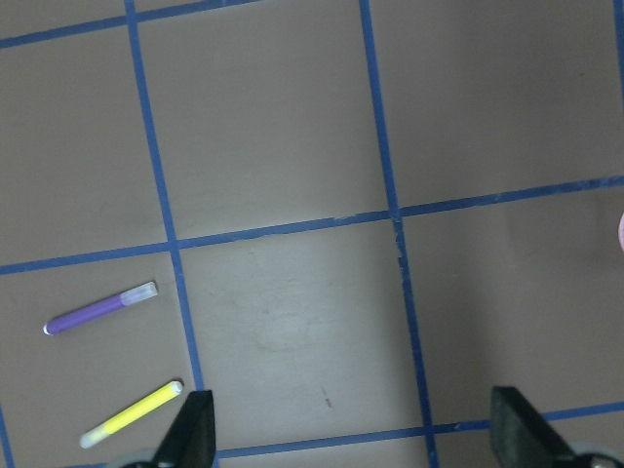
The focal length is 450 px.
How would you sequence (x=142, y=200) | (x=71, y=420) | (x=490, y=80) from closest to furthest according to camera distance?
(x=490, y=80) < (x=142, y=200) < (x=71, y=420)

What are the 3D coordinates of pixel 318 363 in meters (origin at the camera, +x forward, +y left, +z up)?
(0.484, -0.004, -0.136)

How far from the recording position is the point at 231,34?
0.449m

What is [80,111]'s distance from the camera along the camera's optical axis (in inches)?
18.35

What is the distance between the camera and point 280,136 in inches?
18.03

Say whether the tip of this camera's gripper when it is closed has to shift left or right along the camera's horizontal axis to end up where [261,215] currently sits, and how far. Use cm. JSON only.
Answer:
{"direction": "left", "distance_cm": 6.7}

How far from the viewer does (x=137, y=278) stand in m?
0.484

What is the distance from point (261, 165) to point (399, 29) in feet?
0.618

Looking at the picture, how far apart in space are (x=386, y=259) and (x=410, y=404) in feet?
0.521

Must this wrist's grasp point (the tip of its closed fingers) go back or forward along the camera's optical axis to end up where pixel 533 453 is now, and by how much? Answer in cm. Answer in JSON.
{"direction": "back", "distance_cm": 4.5}

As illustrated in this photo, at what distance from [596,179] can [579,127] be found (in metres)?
0.055

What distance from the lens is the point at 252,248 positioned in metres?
0.473

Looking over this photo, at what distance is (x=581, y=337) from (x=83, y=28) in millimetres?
599

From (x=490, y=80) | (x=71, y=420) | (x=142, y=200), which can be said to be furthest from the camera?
(x=71, y=420)

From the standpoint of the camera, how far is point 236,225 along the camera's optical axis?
0.471 metres

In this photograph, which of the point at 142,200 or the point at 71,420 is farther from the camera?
the point at 71,420

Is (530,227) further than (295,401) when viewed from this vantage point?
No

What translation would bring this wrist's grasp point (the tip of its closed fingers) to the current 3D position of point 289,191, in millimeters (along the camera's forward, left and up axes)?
(304, 39, 103)

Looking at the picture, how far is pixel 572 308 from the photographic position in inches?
18.16

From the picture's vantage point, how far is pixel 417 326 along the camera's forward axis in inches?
18.62

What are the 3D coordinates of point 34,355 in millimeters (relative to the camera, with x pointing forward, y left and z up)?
(501, 311, -133)

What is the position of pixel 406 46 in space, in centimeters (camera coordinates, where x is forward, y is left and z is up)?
(44.1, -8.9, 18.5)

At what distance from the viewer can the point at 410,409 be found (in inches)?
19.05

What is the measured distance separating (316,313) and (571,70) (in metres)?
0.347

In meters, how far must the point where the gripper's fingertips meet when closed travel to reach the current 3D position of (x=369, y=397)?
0.348

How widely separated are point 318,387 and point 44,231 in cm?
33.8

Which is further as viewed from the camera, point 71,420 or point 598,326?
point 71,420
